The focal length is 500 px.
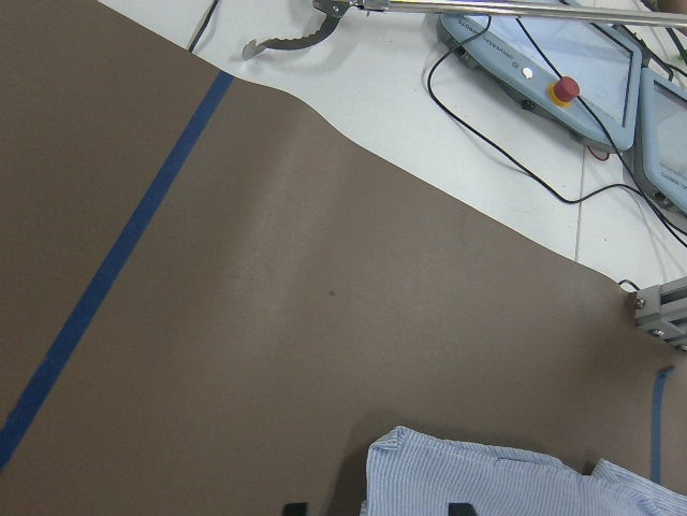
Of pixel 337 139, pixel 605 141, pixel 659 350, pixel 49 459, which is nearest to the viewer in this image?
pixel 49 459

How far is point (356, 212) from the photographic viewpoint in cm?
34.3

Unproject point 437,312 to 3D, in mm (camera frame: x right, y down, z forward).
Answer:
(63, 35, 340)

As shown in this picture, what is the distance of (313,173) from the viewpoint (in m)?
0.340

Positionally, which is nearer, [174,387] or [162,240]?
[174,387]

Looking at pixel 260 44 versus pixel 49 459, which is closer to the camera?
pixel 49 459

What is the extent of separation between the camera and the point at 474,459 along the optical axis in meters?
0.310

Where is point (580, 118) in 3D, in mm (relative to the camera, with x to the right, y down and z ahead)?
(290, -174, 613)

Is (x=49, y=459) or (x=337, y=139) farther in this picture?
(x=337, y=139)

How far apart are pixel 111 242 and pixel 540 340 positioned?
295mm

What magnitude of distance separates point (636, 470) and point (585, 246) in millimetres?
287

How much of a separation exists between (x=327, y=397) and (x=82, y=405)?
12.7 cm

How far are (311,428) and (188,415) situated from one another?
67 millimetres

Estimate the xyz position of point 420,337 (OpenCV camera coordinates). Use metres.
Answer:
(0.050, 0.050, 0.327)

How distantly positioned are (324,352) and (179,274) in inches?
3.73

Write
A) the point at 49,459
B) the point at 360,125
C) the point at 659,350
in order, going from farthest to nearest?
the point at 360,125, the point at 659,350, the point at 49,459

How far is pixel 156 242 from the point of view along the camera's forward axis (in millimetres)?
281

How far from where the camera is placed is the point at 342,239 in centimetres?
33.1

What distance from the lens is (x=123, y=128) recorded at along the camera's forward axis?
298 millimetres

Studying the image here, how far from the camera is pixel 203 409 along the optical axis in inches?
10.21

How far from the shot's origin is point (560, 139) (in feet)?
2.091

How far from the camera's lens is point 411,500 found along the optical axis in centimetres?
28.5

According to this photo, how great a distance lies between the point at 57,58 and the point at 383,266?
0.777 feet
